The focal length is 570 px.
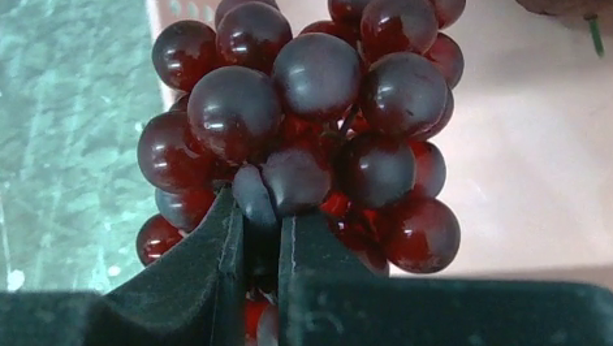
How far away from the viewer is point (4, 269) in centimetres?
38.9

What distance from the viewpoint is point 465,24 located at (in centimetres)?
28.0

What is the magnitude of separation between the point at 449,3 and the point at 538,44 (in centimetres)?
13.4

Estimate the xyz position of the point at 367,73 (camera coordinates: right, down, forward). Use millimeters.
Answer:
(14, -23, 131)

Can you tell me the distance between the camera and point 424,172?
0.140 m

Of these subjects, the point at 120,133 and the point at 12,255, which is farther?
the point at 12,255

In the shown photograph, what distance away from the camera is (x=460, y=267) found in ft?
0.987

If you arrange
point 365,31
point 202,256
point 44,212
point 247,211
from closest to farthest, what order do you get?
1. point 202,256
2. point 247,211
3. point 365,31
4. point 44,212

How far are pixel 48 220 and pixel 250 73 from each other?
0.298 meters

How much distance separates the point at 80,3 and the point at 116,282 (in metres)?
0.178

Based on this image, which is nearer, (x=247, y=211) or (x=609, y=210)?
(x=247, y=211)

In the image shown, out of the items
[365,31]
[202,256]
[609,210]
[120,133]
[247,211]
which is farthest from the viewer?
[120,133]

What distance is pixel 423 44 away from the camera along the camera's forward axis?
0.471 ft

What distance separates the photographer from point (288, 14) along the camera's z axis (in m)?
0.303

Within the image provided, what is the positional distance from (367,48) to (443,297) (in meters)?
0.120

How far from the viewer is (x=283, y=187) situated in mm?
118

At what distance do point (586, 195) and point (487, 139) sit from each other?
5.3 cm

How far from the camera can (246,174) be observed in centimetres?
12.5

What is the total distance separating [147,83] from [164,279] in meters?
0.273

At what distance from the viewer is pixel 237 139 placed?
0.121 metres

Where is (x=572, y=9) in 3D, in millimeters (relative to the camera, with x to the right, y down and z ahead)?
(112, -69, 234)

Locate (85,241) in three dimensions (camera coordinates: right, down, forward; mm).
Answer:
(-143, 44, 366)
